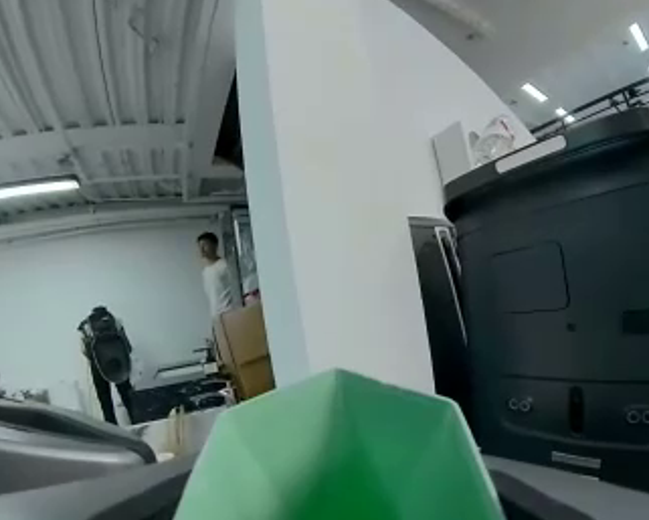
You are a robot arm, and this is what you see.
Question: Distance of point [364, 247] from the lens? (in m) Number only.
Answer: 0.50

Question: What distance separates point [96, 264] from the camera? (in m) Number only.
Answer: 3.36

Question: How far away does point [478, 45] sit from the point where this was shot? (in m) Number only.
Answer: 5.02

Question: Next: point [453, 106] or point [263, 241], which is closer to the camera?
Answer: point [263, 241]

